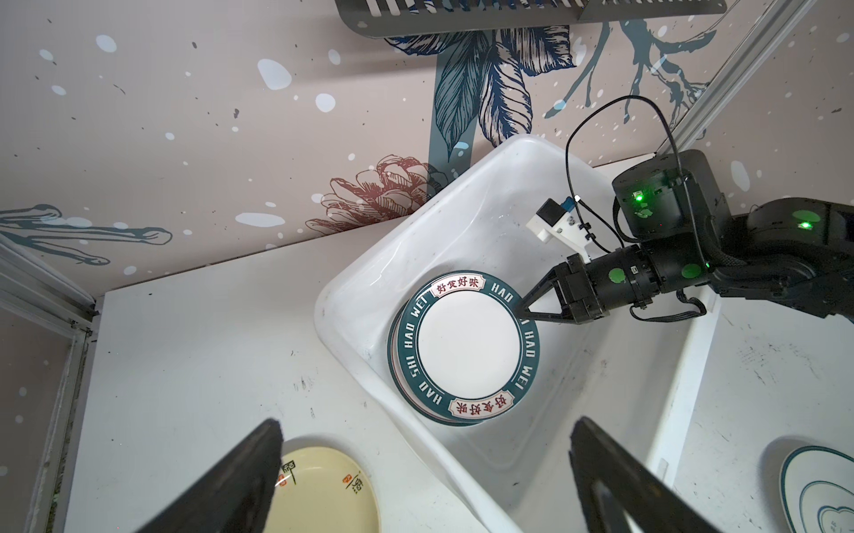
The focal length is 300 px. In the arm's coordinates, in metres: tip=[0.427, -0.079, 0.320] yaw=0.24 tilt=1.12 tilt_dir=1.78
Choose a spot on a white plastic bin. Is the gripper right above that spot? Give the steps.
White plastic bin: pixel (606, 372)
Spot straight below the gripper: (402, 486)
Error right in the picture ≈ 0.273 m
Error up in the picture ≈ 0.117 m
Picture right, in the arm's axes = (cos(yaw), sin(yaw)) = (cos(0.24), sin(0.24)) = (0.971, 0.238)
Picture up, in the arm's axes = (-sin(yaw), cos(yaw)) = (-0.238, 0.971)
Move = error right · picture right + error up · picture up = 0.273 · (0.971, 0.238) + 0.117 · (-0.238, 0.971) = (0.237, 0.179) m
Goal = tip + move = (0.427, -0.079) + (0.237, 0.179) = (0.664, 0.100) m
Length of the move = √(0.237² + 0.179²) = 0.297 m
Lined up (within 0.02 m)? 0.297 ≥ 0.02, so no
